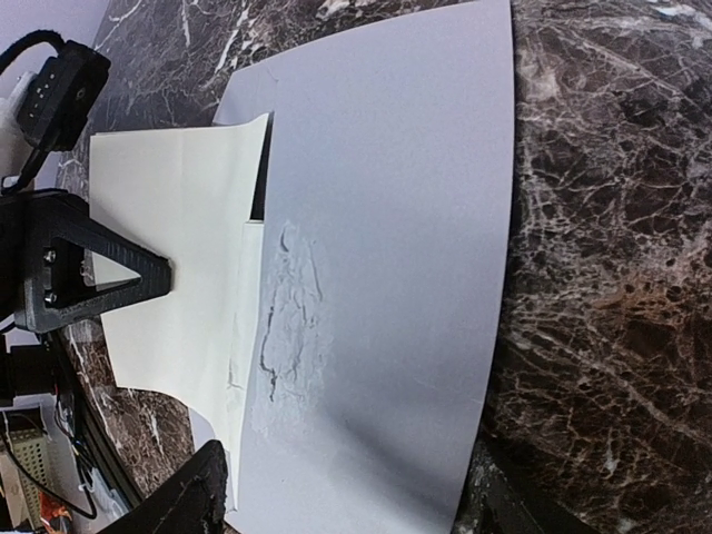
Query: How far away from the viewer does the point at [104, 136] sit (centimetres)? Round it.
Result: Maybe 15 centimetres.
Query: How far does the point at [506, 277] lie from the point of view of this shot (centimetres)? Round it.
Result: That's 9 centimetres.
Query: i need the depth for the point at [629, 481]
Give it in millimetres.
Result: Close to 69 millimetres.
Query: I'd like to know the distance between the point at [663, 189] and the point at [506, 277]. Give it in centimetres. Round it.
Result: I get 5 centimetres.
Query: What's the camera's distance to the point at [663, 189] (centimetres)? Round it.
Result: About 7 centimetres.
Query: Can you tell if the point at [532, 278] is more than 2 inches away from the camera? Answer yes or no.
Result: Yes
